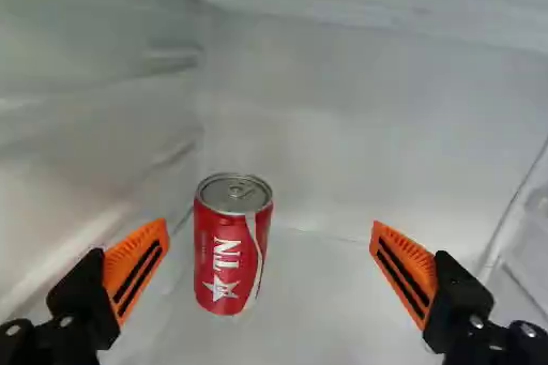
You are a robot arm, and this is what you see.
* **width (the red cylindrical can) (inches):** 2
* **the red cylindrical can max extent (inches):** 4
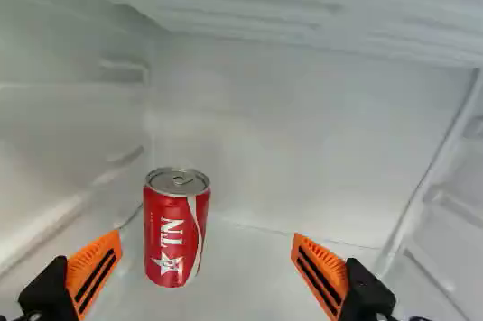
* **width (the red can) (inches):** 2
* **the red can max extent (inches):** 4
